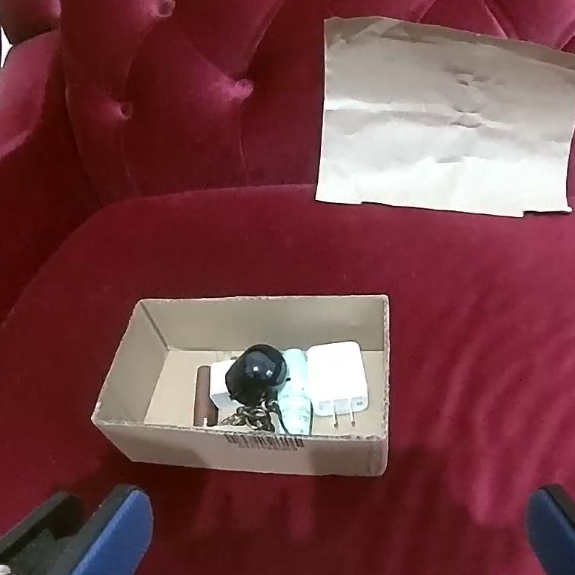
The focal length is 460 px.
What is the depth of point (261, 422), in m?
0.347
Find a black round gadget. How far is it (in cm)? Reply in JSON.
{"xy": [258, 367], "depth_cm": 33.2}
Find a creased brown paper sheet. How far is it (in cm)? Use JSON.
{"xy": [455, 117], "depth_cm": 47.9}
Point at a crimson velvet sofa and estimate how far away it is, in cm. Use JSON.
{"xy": [573, 436], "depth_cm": 32.9}
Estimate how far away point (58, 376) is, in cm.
40.5
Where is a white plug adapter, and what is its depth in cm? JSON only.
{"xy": [340, 387], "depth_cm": 33.9}
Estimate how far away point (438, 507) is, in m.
0.309
